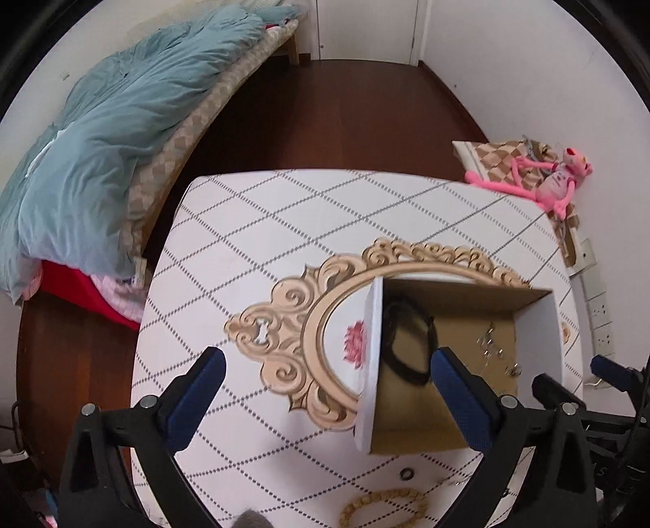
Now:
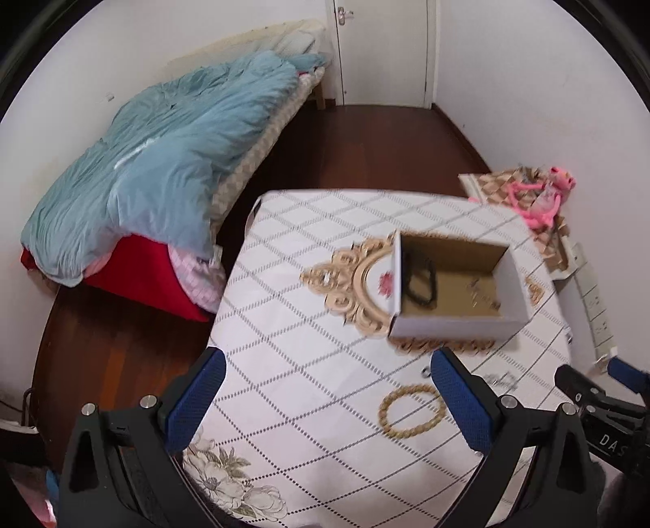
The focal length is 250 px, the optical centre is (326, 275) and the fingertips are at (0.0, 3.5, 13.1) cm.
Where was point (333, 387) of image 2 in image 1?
[280, 490]
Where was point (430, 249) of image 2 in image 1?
[429, 294]
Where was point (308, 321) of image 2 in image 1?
[239, 403]
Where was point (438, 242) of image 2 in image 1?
[444, 287]
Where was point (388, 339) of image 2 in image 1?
[355, 435]
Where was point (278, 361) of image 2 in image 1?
[208, 453]
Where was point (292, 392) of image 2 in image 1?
[230, 490]
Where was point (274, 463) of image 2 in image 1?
out of view
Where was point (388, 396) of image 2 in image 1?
[353, 503]
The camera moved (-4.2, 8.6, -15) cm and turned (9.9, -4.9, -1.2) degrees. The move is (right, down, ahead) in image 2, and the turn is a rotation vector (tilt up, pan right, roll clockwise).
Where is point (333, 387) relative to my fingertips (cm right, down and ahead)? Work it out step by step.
Same point in image 1: (280, 490)
Lens distortion: too large to triangulate
Depth by eye ≈ 27.9 cm
Right of the camera ≈ 0.8 cm
Down from the camera ≈ 13.5 cm
From the fingertips = (right, down, depth) - fingertips = (0.8, 13.5, 27.9) - (0.0, 3.5, 13.1) = (0.8, 10.0, 14.8) cm
Between the fingers? no
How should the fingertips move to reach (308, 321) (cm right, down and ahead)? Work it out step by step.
Same point in image 1: (239, 403)
Lens distortion: too large to triangulate
Depth by eye ≈ 33.1 cm
Right of the camera = (x - centre x) · depth / focal length = (308 - 326) · 33.1 / 250 = -2.4 cm
Down from the camera = (y - centre y) · depth / focal length = (321 - 275) · 33.1 / 250 = 6.1 cm
From the fingertips = (right, down, depth) - fingertips = (-2.4, 6.1, 33.1) - (0.0, 3.5, 13.1) = (-2.4, 2.6, 20.0) cm
Between the fingers? no
